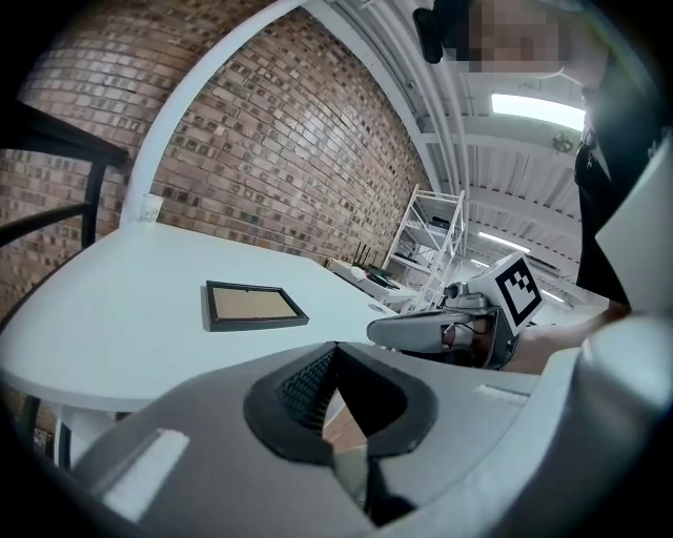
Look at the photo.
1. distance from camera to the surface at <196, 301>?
About 7.2 inches from the camera.
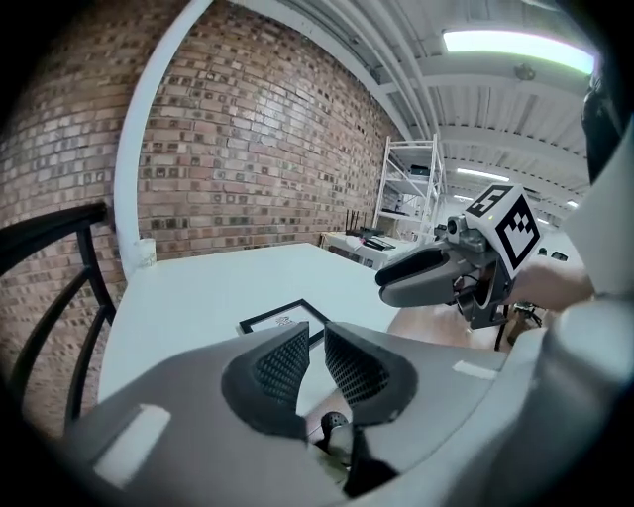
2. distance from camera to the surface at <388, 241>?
About 54.3 inches from the camera.
